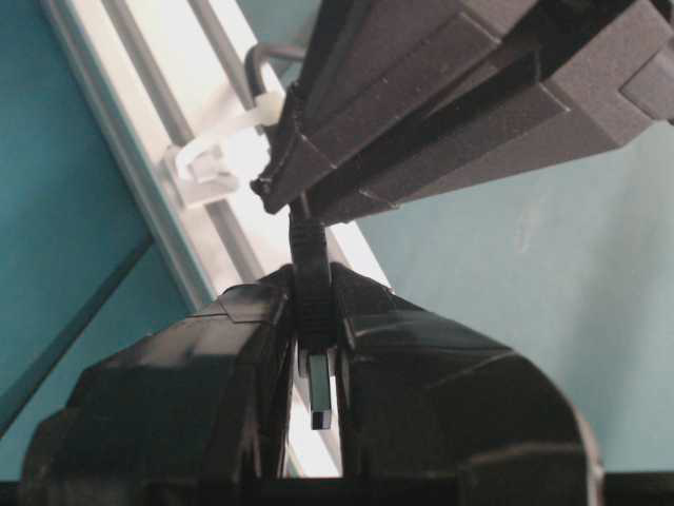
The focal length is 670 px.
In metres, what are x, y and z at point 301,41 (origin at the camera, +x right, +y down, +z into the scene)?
(-0.010, -0.088, 0.287)

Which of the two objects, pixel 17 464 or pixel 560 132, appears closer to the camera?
pixel 560 132

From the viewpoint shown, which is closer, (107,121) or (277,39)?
(107,121)

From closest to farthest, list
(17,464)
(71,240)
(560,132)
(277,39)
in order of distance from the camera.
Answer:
(560,132) < (17,464) < (71,240) < (277,39)

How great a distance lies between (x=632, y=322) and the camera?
302 mm

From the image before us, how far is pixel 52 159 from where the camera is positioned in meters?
0.234

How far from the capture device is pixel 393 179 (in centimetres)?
12.6

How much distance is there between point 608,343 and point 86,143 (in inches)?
9.04

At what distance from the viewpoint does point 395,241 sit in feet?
0.886

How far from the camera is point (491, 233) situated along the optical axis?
29.0cm

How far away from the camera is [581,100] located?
0.344 ft

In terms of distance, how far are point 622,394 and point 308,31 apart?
8.12 inches

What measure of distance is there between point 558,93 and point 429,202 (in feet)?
0.588

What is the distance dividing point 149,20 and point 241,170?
0.067 metres

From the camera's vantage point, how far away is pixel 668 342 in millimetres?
306

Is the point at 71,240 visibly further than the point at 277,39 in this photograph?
No

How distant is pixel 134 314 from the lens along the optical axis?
223mm

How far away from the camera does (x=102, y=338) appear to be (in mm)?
217

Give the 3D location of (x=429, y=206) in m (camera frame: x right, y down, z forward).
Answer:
(0.044, -0.017, 0.283)

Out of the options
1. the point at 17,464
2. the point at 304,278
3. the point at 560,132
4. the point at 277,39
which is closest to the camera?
the point at 560,132

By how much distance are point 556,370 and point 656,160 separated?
142mm

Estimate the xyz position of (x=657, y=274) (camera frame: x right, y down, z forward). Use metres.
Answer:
(0.159, 0.013, 0.319)
